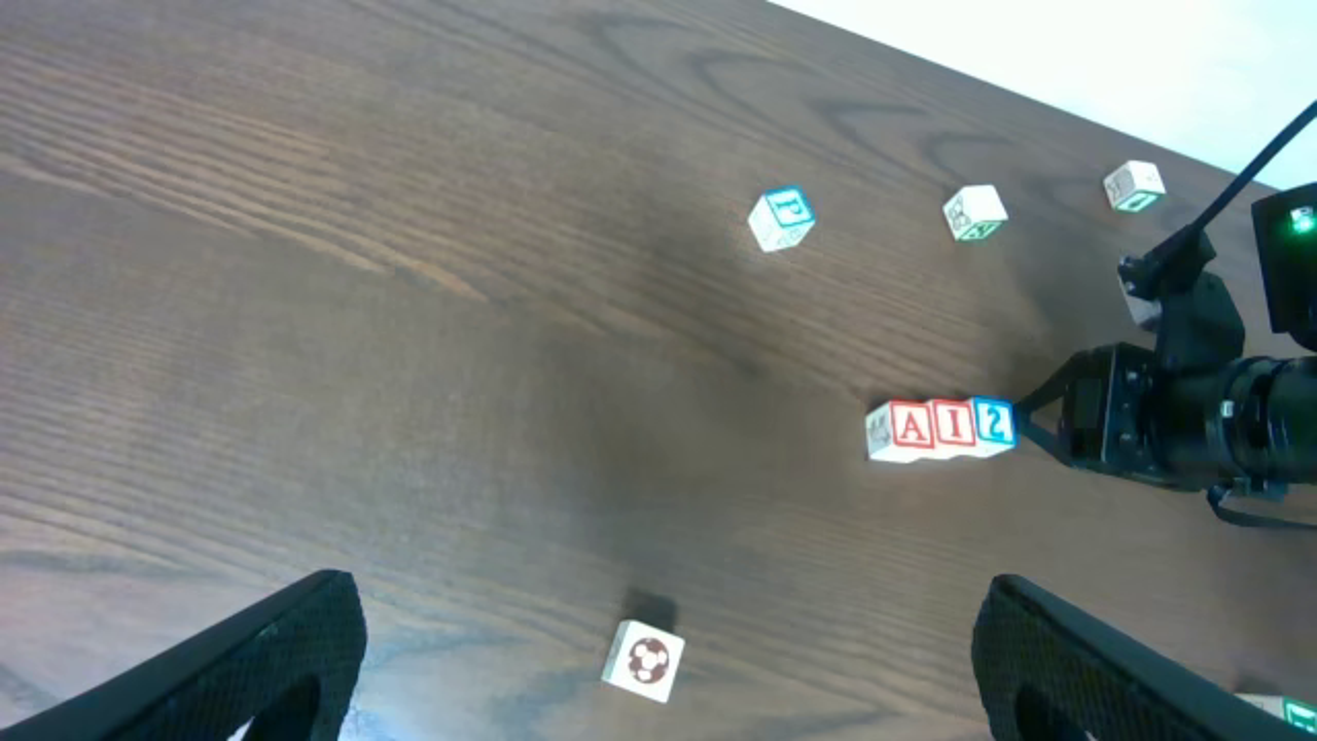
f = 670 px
Which side of the cube at 1132,184, left or right in the image, would need padding to protect it from a sideways knock against the block at 647,649?
Left
If the arm on the image's right takes whichever of the two is further right, which does it take, the block at 647,649 or the cube at 1132,184?
The cube
If someone denied that the block at 647,649 is nearer the camera than the cube at 1132,184, would they be right or wrong?
Wrong
